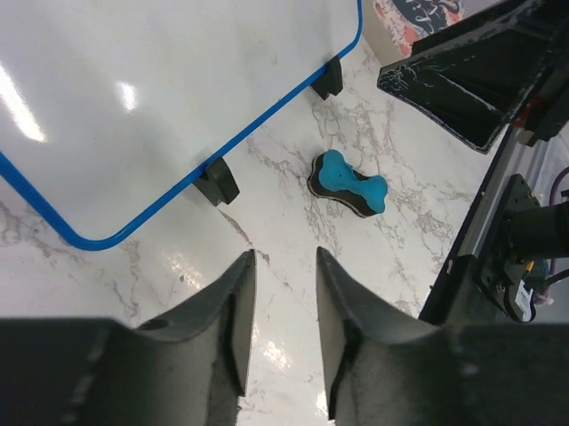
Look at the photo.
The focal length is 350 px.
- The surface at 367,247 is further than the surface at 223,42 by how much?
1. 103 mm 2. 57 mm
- 1
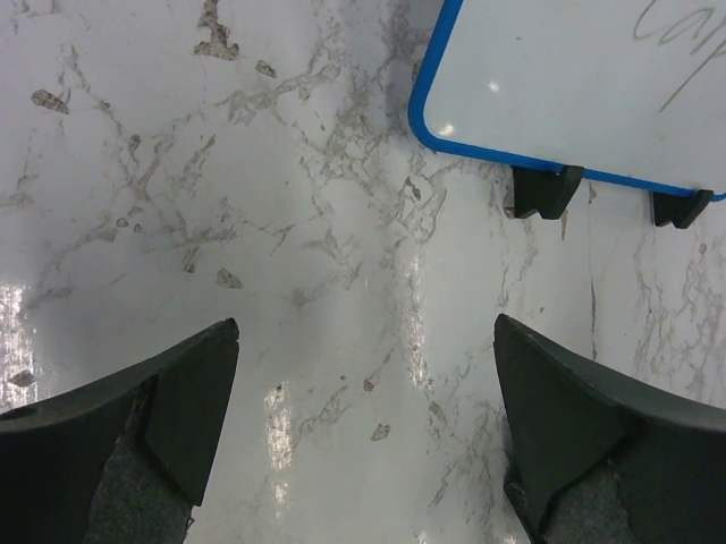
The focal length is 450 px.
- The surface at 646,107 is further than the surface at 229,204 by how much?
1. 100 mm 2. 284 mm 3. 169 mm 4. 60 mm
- 4
